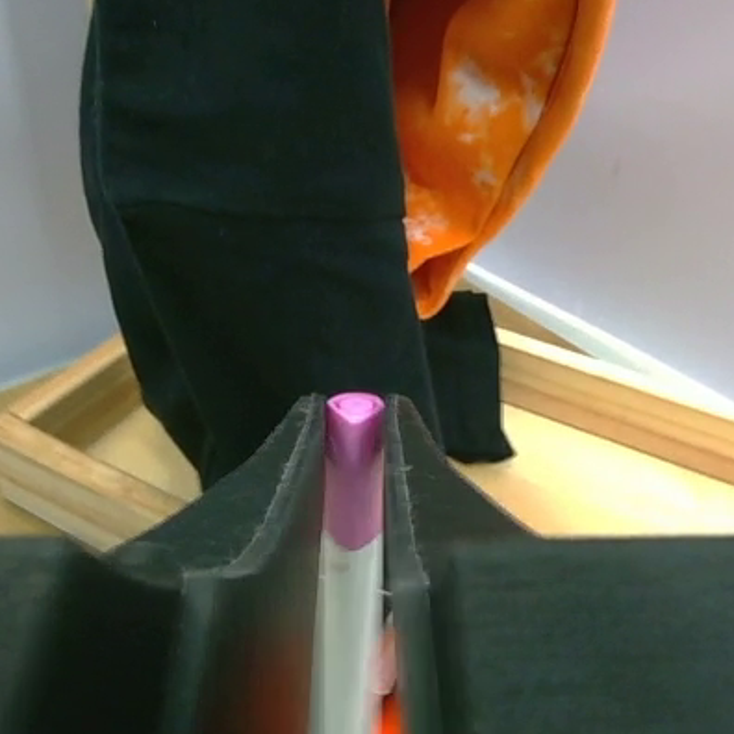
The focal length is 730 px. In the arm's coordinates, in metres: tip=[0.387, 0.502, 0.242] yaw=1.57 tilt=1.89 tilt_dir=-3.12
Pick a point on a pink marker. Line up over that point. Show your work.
Pink marker: pixel (351, 538)
Spot straight below the gripper: (353, 415)
Offset right in the picture: about 0.001 m
Offset up in the picture: about -0.014 m
Picture right, in the arm's axes = (cos(yaw), sin(yaw)) = (cos(1.57), sin(1.57)) = (0.001, 1.000)
Picture up, in the arm's axes = (-sin(yaw), cos(yaw)) = (-1.000, 0.001)
Move = offset right * picture right + offset up * picture up = 0.001 * (0.001, 1.000) + (-0.014) * (-1.000, 0.001) = (0.014, 0.001) m
Target = tip + move = (0.387, 0.502) + (0.014, 0.001) = (0.401, 0.503) m
Length of the move = sqrt(0.014^2 + 0.001^2) = 0.014 m
Lined up before the move (within 0.02 m)? 0.014 < 0.02, so yes
